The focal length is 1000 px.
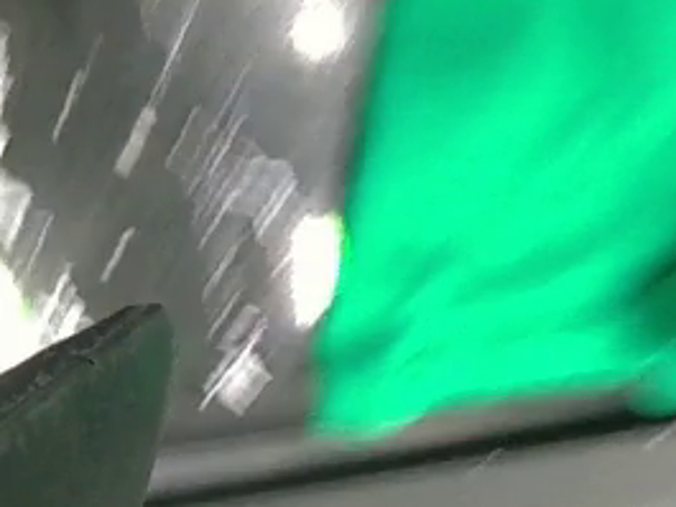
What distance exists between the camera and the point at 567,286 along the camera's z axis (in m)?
0.250

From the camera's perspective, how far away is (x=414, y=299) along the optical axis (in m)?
0.241

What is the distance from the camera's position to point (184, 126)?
20.7 cm

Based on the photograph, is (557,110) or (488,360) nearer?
(557,110)

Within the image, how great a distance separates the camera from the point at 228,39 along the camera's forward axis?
0.196m

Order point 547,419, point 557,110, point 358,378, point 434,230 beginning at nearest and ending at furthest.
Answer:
1. point 557,110
2. point 434,230
3. point 358,378
4. point 547,419

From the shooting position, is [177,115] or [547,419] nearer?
[177,115]

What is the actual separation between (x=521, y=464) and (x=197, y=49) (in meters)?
0.172

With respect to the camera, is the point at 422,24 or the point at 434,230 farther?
the point at 434,230

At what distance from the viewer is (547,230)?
0.236 m

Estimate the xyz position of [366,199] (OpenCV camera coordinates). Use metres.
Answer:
(0.006, -0.012, 0.219)

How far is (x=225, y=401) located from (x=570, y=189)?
104mm

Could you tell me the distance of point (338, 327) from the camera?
0.245 meters

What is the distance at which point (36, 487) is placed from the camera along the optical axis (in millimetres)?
107

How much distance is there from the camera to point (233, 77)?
0.201m

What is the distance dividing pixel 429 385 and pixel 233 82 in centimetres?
9.9

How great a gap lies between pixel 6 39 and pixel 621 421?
0.698 ft

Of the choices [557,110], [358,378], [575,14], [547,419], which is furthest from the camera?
[547,419]

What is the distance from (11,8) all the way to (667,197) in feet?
0.492

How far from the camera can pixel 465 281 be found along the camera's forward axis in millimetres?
242

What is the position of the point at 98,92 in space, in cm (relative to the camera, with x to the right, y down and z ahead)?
(-4.6, -3.1, 19.8)

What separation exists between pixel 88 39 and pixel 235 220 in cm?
5.2

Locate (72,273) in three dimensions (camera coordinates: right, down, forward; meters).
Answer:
(-0.057, 0.004, 0.226)
